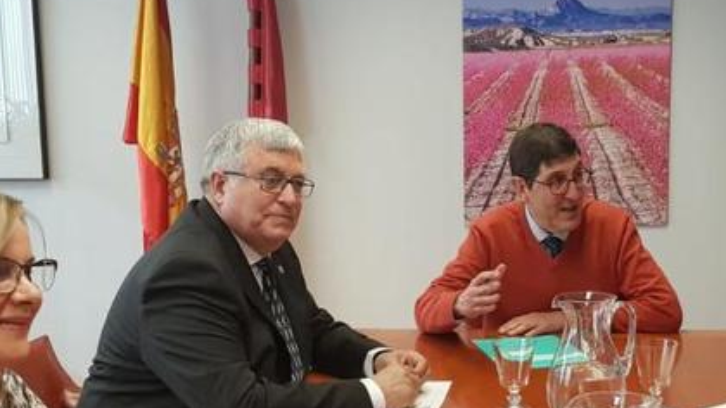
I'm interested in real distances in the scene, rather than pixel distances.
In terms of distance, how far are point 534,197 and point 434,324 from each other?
482mm

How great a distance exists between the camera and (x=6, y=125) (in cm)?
483

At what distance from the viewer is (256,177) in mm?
2376

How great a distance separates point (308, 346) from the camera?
8.47 feet

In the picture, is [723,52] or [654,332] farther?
[723,52]

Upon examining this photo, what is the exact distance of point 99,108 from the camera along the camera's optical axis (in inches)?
188

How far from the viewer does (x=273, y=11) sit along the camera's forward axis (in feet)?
14.7

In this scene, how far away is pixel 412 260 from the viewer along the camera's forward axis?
464 centimetres

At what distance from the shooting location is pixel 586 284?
121 inches

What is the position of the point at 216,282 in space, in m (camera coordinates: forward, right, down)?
(2.19, -0.27, 0.15)

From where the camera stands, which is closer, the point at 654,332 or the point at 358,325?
the point at 654,332

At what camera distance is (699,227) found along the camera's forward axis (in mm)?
4394

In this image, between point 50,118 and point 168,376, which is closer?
point 168,376

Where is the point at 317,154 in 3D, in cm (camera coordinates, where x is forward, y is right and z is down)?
(465, -18, -19)

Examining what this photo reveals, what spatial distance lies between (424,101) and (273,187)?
7.33ft

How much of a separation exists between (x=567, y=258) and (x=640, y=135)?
4.72 ft

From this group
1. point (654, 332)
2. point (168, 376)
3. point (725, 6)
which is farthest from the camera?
point (725, 6)

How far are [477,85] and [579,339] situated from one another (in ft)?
8.31

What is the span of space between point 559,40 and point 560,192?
1524 mm

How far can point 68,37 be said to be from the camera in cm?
476

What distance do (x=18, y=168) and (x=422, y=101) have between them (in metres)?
1.66

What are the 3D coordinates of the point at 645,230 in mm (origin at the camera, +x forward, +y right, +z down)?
(4429, 1108, 102)

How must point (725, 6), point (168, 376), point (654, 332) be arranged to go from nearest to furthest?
1. point (168, 376)
2. point (654, 332)
3. point (725, 6)
